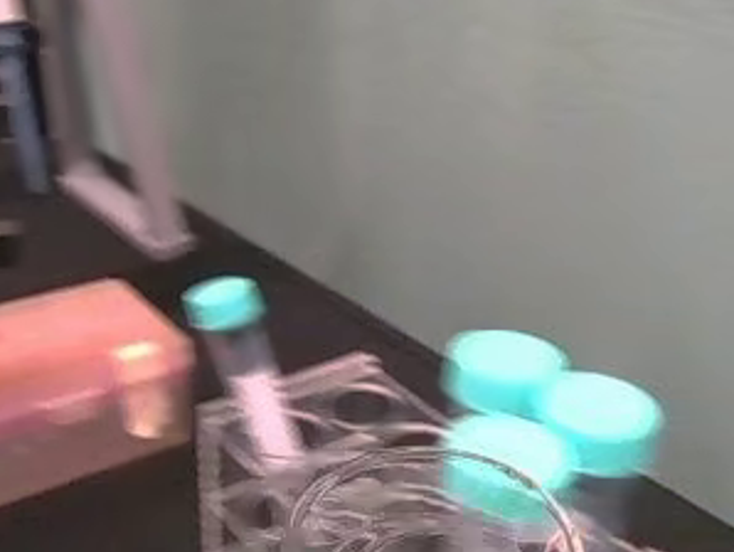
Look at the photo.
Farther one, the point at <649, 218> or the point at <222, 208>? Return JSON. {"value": "point at <222, 208>"}
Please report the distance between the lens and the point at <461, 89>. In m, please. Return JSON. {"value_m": 1.002}
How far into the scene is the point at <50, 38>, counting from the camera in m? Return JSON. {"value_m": 0.695}
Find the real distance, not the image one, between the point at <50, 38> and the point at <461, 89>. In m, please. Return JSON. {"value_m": 0.449}
